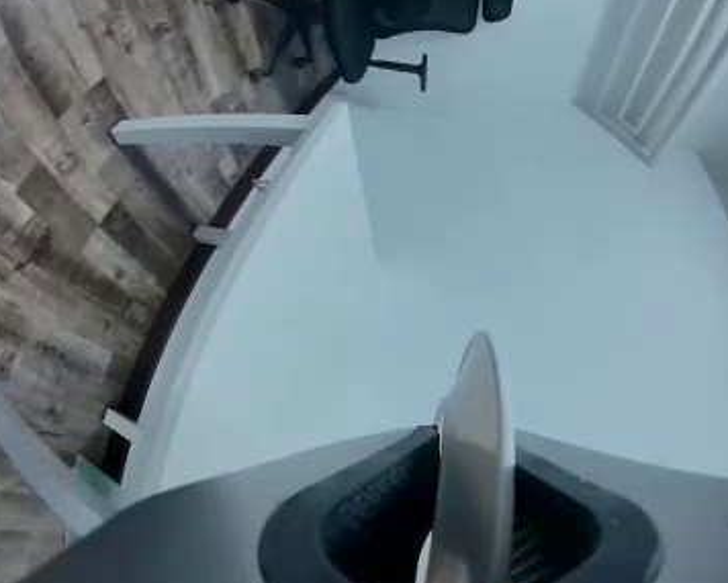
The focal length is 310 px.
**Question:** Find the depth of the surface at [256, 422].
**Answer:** 0.466 metres

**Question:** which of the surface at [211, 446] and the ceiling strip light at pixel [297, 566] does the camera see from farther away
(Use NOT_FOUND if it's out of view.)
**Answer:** NOT_FOUND

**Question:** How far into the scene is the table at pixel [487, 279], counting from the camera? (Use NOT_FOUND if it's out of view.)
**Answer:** 0.975 metres

